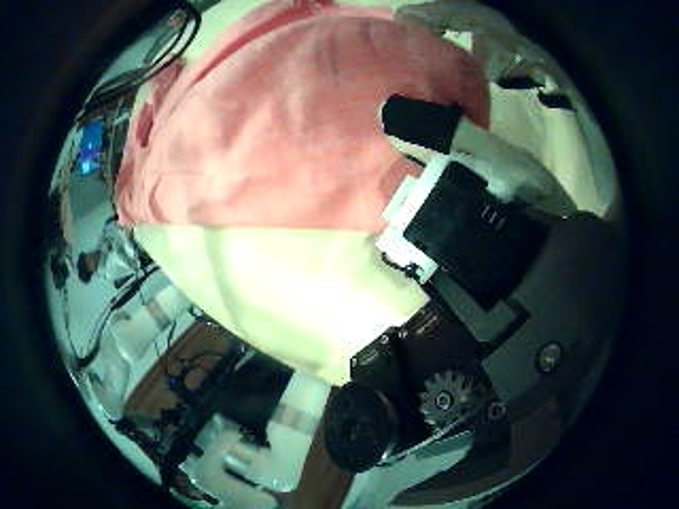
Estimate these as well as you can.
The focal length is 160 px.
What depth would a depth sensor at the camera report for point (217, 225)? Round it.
approximately 16 cm
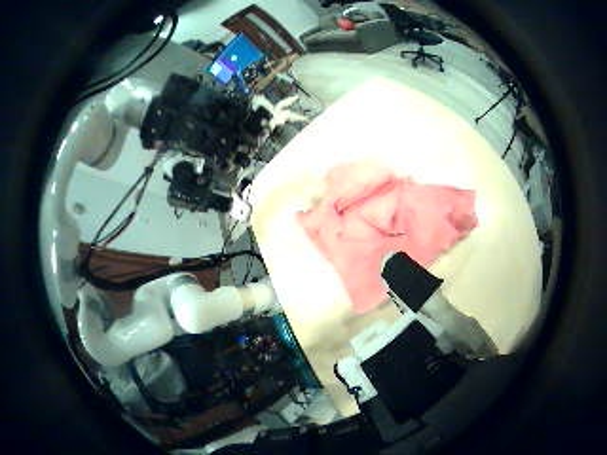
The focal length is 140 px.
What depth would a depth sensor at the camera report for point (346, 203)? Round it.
approximately 26 cm
